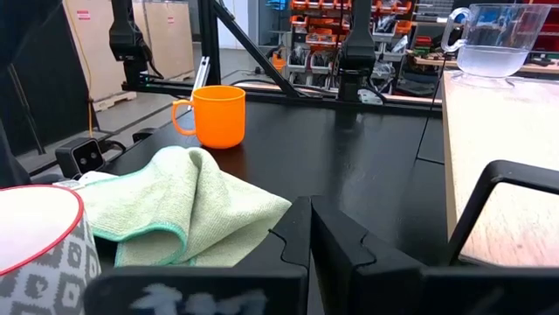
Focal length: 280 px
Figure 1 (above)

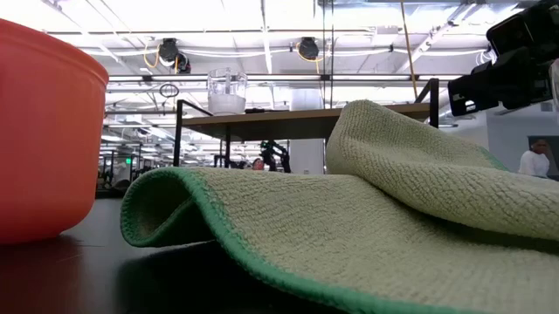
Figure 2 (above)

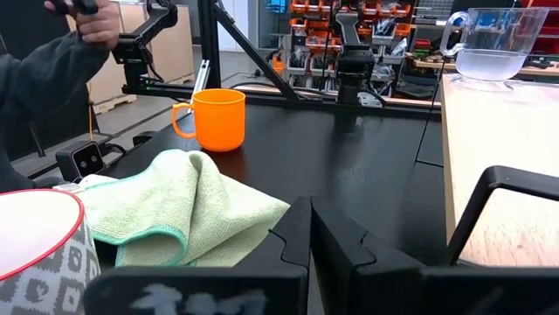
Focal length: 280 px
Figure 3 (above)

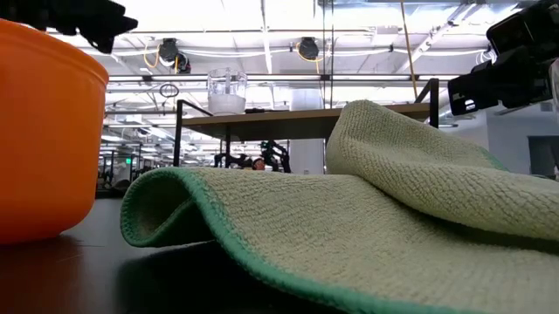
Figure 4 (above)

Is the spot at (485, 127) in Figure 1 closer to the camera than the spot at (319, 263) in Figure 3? Nope
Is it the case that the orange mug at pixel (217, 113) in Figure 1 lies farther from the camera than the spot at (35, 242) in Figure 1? Yep
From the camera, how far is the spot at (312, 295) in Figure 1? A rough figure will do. 25 cm
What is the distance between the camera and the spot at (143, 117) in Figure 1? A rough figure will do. 299 cm
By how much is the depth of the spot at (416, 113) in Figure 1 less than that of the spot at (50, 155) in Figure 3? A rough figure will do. 153 cm
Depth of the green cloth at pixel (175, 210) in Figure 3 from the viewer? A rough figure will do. 25 cm
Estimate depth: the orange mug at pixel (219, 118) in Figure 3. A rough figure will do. 45 cm
